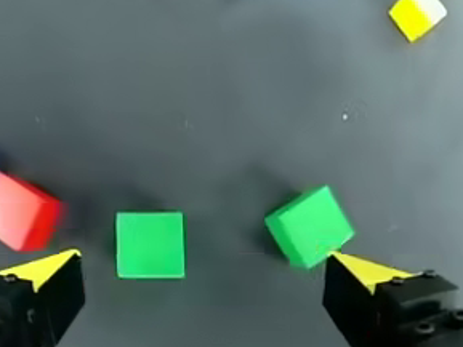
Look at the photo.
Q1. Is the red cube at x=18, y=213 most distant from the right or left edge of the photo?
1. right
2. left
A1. 1

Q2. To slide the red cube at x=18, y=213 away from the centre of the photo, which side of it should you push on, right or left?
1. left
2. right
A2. 2

